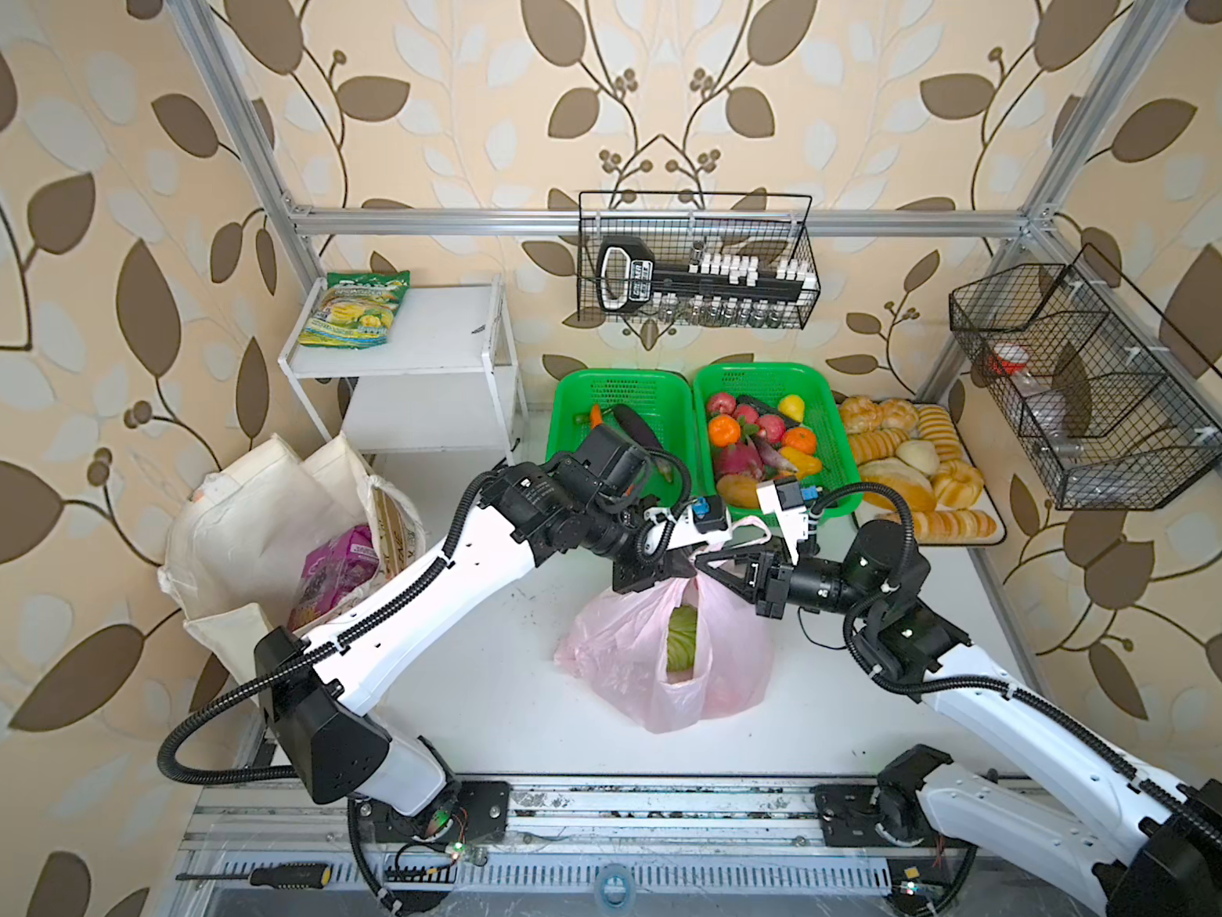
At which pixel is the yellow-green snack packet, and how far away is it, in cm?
(355, 311), 85.4 cm
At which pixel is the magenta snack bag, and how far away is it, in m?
(349, 558), 0.838 m
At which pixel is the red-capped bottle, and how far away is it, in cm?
(1010, 359), 82.1 cm
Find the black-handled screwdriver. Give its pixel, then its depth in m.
(298, 875), 0.693 m
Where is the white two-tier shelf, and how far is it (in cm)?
(445, 375), 82.5 cm
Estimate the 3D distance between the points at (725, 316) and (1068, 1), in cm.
56.0
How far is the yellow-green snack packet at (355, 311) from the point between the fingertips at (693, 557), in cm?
61.1
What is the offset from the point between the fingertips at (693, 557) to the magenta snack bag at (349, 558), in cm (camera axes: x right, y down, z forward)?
-47.6, 2.9, 17.3
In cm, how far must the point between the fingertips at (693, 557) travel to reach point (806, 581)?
12.5
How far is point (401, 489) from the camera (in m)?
0.786
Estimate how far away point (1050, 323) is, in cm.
85.9
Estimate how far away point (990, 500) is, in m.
1.050
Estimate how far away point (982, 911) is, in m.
0.686
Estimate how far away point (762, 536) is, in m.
0.646
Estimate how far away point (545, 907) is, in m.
0.691
